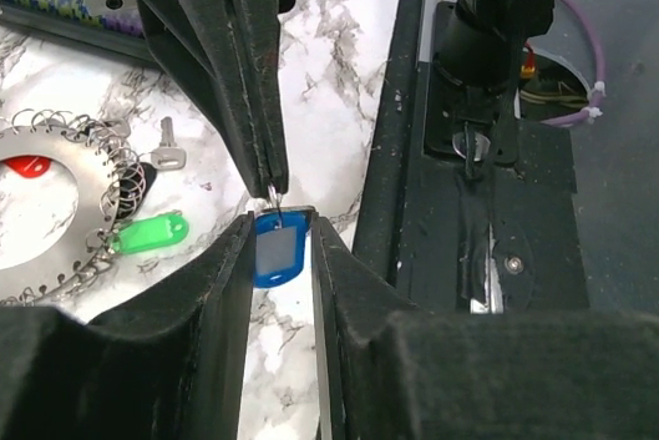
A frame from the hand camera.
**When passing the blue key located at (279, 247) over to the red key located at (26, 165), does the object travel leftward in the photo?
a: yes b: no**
a

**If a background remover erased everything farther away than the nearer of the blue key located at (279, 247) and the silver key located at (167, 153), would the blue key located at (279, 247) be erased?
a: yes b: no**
b

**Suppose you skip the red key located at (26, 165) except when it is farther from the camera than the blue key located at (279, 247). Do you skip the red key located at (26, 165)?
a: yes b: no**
b

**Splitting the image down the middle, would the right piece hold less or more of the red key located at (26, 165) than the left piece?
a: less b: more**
a

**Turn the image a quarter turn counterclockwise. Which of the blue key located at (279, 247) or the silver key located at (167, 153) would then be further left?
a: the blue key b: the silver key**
b

